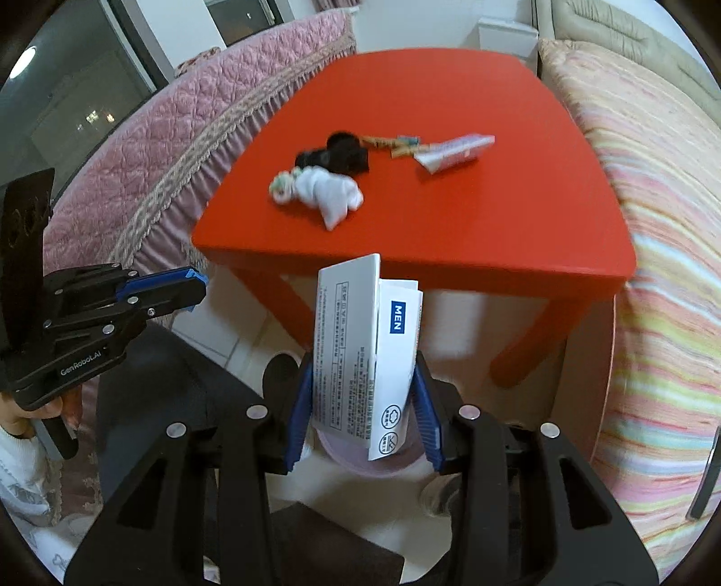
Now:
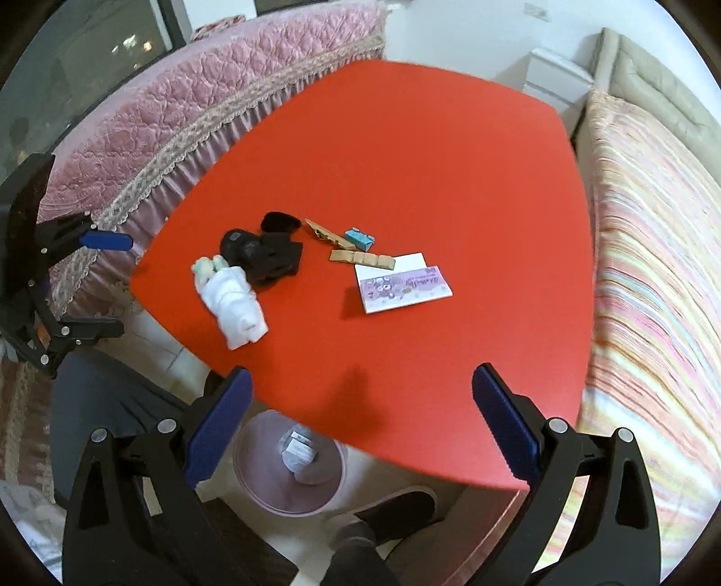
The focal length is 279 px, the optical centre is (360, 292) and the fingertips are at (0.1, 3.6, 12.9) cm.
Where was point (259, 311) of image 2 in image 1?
[353, 182]
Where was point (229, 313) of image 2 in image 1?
[328, 186]
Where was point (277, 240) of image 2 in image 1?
[348, 143]
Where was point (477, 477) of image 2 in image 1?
[581, 267]
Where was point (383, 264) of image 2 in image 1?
[435, 149]
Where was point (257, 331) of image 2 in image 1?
[355, 196]
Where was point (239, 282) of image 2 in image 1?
[325, 172]
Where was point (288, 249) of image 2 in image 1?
[359, 148]
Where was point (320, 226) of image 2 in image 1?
[376, 137]
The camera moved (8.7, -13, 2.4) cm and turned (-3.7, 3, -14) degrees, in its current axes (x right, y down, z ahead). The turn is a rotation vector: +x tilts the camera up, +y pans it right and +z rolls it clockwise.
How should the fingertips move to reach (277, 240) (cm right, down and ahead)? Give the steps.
Same point in image 1: (348, 143)
Lens distortion: too large to triangulate
Depth by eye: about 22.8 cm
Right of the camera: about -7.1 cm
Down from the camera: about -4.5 cm
From the fingertips = (right, down, depth) - fingertips = (-7.1, -4.5, 22.8) - (0.1, 3.6, 12.9) = (-7.2, -8.1, 9.9) cm
Between the fingers? no
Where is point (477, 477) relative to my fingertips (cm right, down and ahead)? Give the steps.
Same point in image 1: (581, 267)
Lens distortion: too large to triangulate
Depth by eye: about 16.5 cm
Right of the camera: about 9.0 cm
Down from the camera: about 14.2 cm
From the fingertips = (right, down, depth) - fingertips = (9.0, 14.2, 16.5) - (0.1, 3.6, 12.9) = (8.9, 10.6, 3.6) cm
Between the fingers? no
